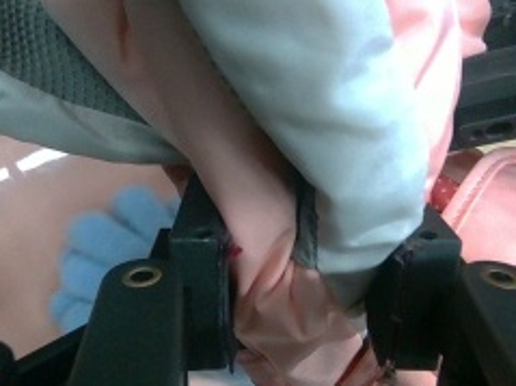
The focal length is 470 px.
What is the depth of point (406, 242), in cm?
7.6
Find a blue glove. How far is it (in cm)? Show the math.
Position in the image: (111, 236)
Opposite edges: (50, 304), (151, 192)
Size in pixels = √((151 - 50)² + (304 - 192)²) = 151 px
True size ≈ 7.0 cm
Depth = focal length × true size / size in pixels = 470 × 7.0 / 151 = 21.8 cm
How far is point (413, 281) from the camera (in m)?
0.076
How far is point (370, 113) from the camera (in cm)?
6.4
